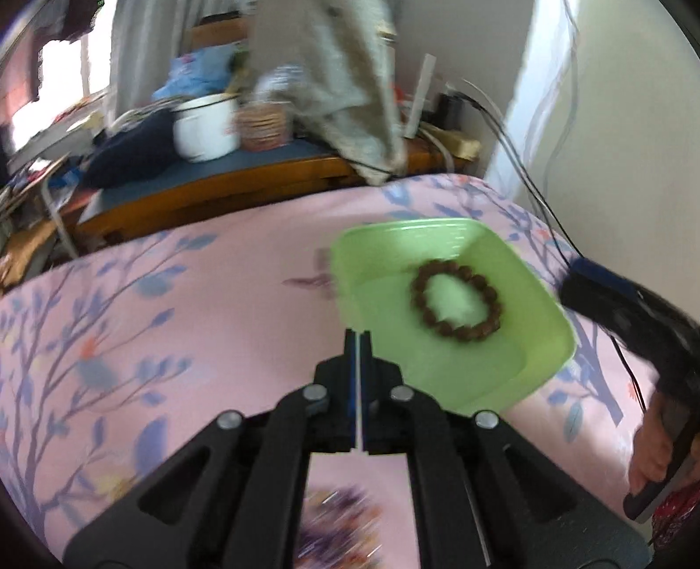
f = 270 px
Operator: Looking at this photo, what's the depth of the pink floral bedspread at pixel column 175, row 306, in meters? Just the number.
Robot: 0.212
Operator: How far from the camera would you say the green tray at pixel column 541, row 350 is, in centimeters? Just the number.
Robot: 18.6
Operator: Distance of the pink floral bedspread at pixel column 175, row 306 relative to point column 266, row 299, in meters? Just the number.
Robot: 0.089
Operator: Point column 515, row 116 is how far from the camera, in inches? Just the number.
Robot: 13.6
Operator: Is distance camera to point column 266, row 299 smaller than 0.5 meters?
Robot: yes
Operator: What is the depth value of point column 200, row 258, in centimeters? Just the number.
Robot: 25.7
